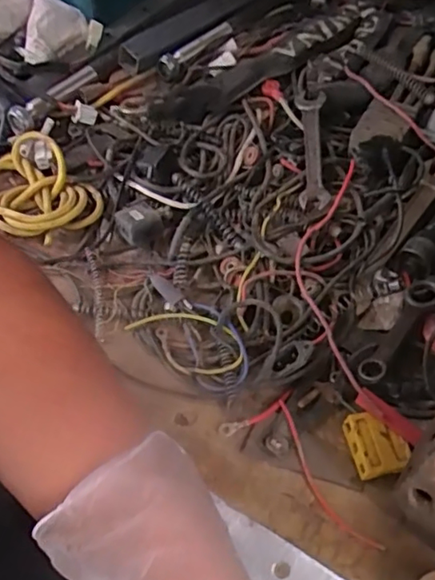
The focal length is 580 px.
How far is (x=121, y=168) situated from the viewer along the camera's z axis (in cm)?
56.5

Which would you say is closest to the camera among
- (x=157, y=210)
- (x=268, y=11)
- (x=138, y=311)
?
(x=138, y=311)

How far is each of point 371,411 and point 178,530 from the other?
24.9cm

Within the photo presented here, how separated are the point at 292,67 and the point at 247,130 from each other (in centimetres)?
9.8

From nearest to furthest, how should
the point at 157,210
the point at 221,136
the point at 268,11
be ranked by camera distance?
1. the point at 157,210
2. the point at 221,136
3. the point at 268,11

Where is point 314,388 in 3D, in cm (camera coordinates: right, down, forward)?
(7.5, 7.7, 43.4)

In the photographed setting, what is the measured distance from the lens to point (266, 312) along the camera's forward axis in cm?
46.9

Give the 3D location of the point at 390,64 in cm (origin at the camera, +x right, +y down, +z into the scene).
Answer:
(17.6, -22.5, 60.4)

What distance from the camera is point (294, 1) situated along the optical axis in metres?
0.741

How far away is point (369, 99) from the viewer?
569 mm

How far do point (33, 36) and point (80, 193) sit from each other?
0.617 feet

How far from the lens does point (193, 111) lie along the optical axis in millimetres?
595

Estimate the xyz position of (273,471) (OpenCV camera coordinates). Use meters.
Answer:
(0.041, 0.132, 0.400)

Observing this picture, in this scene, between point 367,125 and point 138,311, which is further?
point 367,125

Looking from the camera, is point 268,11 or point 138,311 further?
point 268,11

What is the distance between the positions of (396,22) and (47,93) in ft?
1.298

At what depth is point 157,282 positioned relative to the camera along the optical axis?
1.625 ft

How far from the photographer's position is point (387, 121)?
541 mm

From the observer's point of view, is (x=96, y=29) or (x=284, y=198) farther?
(x=96, y=29)

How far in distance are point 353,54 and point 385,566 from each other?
508 millimetres

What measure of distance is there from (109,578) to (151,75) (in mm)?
558

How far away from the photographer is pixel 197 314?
46.9 centimetres

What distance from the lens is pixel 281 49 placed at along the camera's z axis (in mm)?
638
